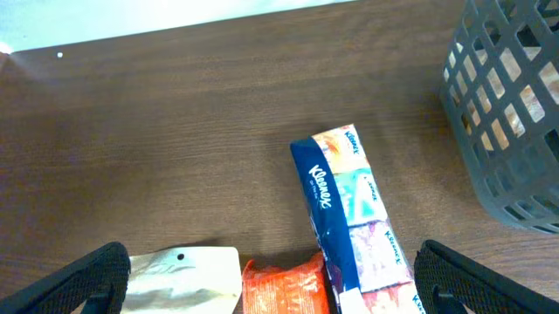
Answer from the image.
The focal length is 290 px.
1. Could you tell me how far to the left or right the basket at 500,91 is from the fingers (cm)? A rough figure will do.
Right: 18 cm.
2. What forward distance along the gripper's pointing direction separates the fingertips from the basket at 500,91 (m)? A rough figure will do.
About 0.17 m.
